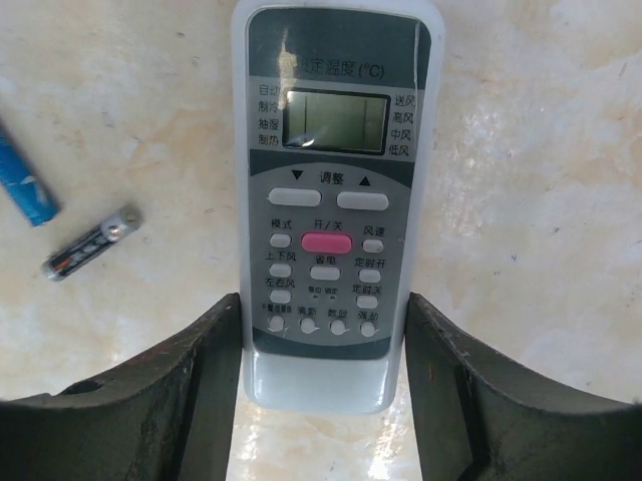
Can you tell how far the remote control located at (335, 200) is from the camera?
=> Estimated at 12.0 cm.
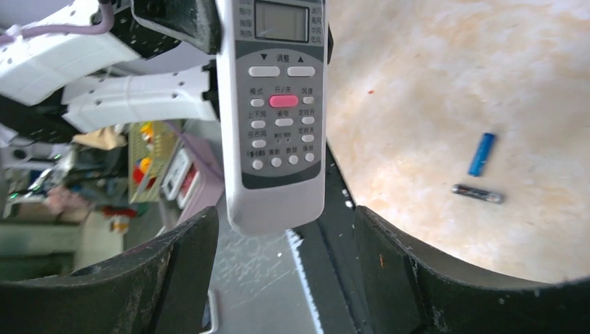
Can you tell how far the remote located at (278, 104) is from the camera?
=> Estimated at 14.1 cm.
